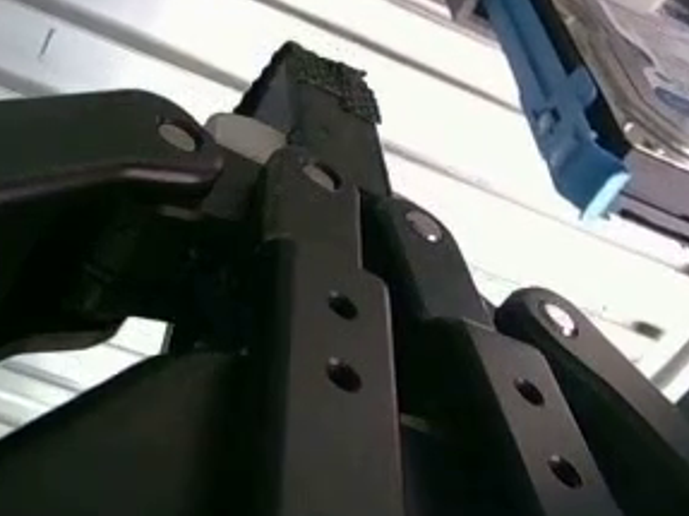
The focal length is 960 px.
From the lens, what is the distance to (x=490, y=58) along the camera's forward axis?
1.272ft

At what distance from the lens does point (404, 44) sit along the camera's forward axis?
0.381 meters

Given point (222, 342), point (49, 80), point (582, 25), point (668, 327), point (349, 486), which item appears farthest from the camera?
point (668, 327)

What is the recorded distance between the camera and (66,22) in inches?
14.30

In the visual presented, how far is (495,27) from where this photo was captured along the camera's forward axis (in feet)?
1.015

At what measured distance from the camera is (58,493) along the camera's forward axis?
0.071 m

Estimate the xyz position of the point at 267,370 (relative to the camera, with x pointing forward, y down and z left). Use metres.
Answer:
(0.085, 0.010, 0.007)

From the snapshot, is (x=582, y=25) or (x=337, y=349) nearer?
(x=337, y=349)

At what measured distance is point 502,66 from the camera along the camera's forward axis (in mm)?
390

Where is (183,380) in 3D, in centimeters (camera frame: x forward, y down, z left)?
(8.8, 1.1, 1.5)

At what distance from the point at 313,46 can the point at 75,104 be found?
280 mm

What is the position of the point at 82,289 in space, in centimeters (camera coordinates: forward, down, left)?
(10.8, 0.4, 3.0)

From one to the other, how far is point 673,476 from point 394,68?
29.6cm

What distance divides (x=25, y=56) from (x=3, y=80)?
15 millimetres

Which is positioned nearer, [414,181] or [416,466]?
[416,466]

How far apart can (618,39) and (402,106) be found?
12.6cm

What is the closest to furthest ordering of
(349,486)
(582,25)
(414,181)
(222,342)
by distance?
(349,486)
(222,342)
(582,25)
(414,181)

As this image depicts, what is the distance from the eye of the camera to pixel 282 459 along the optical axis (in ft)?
0.245

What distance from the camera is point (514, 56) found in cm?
28.7

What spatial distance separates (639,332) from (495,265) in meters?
0.087

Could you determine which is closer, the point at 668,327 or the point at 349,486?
the point at 349,486

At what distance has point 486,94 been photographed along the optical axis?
0.398 metres

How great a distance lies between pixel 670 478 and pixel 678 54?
0.223 m
